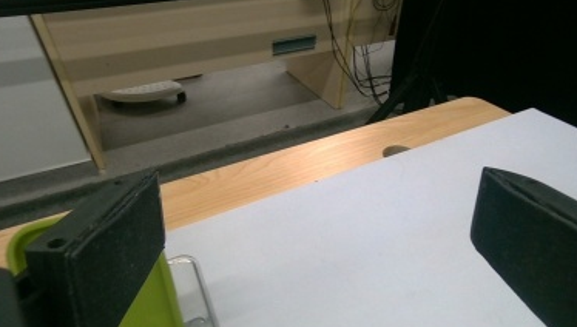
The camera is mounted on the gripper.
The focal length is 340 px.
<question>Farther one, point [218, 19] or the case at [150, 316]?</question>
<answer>point [218, 19]</answer>
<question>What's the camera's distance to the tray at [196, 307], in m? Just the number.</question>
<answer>0.264</answer>
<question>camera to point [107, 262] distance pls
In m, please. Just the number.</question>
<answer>0.065</answer>
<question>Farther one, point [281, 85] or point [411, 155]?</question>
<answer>point [281, 85]</answer>
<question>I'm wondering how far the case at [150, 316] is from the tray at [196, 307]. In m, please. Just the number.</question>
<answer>0.072</answer>
